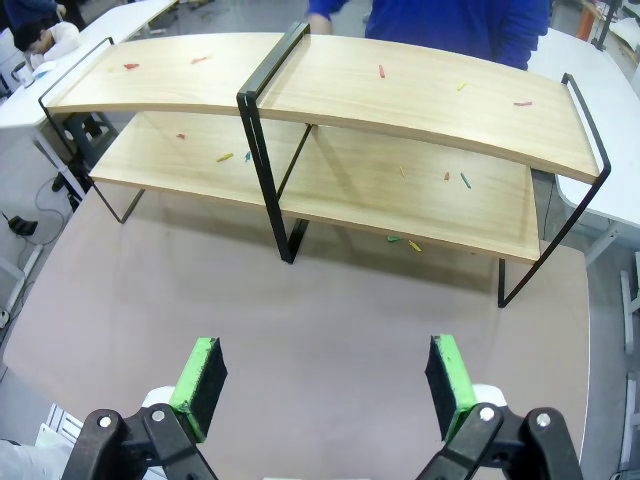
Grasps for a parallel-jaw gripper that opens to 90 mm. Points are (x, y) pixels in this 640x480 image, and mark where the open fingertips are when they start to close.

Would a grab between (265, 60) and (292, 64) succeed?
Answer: Yes

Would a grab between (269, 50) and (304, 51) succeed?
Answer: Yes

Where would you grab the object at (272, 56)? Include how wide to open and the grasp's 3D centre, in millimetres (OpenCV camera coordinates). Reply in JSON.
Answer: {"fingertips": [[262, 53], [306, 55]], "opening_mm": 63, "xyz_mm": [-48, -255, 431]}

